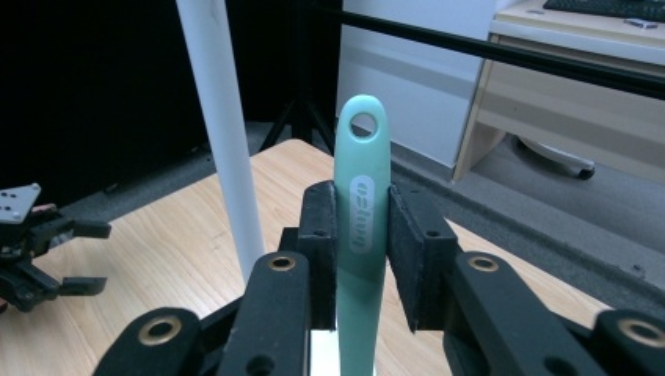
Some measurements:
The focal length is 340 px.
If I'm looking through this camera, how far away is the point at (x=507, y=151)? Round it. Say it as you would aloud. Answer: One hundred eighty-eight centimetres.
How far away from the viewer does the point at (x=447, y=55) sit? Round it. Say it as you would aloud. Answer: One hundred thirty-eight centimetres.
Depth reading at the point at (x=91, y=162)? Round it. Say it as you would aloud. Answer: One hundred thirty centimetres.
Distance from camera: which is greater, the point at (x=469, y=220) or the point at (x=187, y=27)? Answer: The point at (x=469, y=220).
